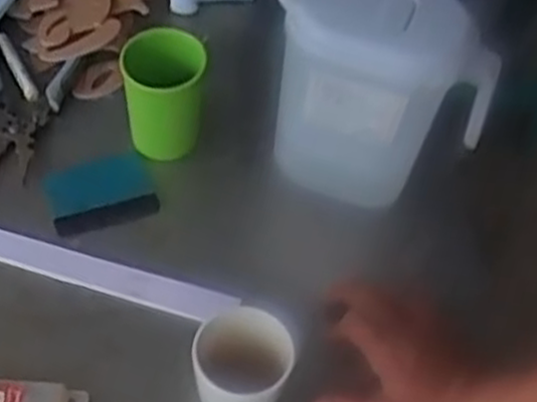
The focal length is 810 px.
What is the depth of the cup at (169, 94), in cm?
75.1
